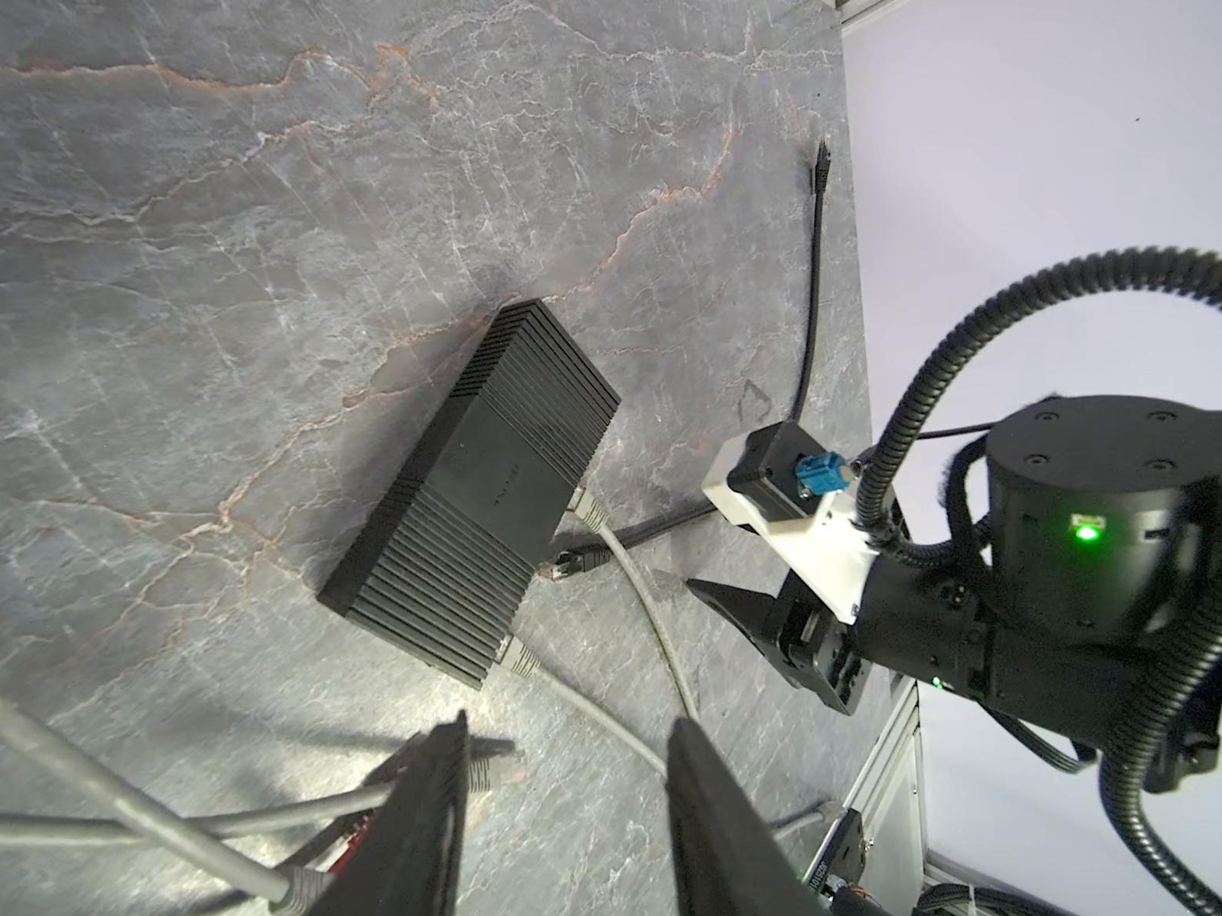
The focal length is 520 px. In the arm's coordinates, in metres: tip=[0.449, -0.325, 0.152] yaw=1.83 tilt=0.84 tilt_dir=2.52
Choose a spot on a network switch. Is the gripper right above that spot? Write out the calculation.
Network switch: at (489, 489)
Spot straight below the gripper: (328, 618)
Offset right in the image ≈ 0.058 m
Offset up in the image ≈ 0.043 m
Image right, in the arm's axes = (cos(yaw), sin(yaw)) = (cos(1.83), sin(1.83)) = (-0.256, 0.967)
Image up, in the arm's axes = (-sin(yaw), cos(yaw)) = (-0.967, -0.256)
Move = offset right × image right + offset up × image up = 0.058 × (-0.256, 0.967) + 0.043 × (-0.967, -0.256) = (-0.056, 0.045) m
New position = tip + move = (0.449, -0.325) + (-0.056, 0.045) = (0.393, -0.280) m
Length of the move = √((-0.056)² + 0.045²) = 0.072 m
Lined up (within 0.02 m)? 0.072 ≥ 0.02, so no
